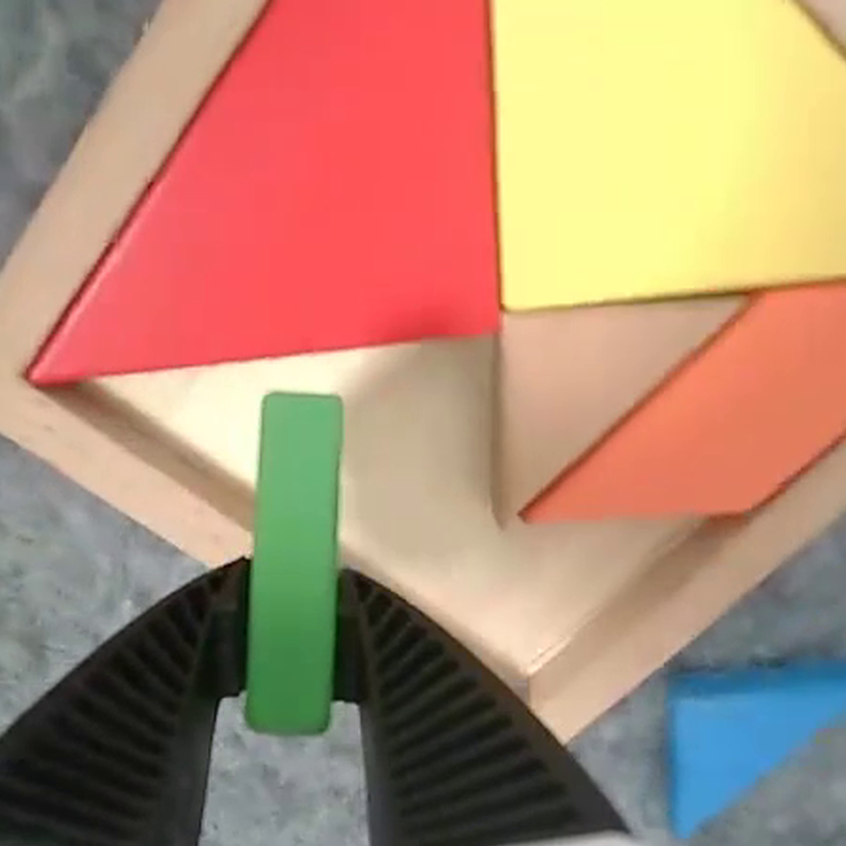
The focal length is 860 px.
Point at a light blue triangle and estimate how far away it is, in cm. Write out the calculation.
Position in the image: (750, 729)
Edge pixels: (711, 669), (780, 762)
Size in pixels = √((780 − 711)² + (762 − 669)²) = 116 px
Actual size ≈ 2.3 cm
Distance = focal length × actual size / size in pixels = 860 × 2.3 / 116 = 17.1 cm
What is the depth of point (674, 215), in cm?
12.4
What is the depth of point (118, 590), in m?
0.16
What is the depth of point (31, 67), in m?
0.12
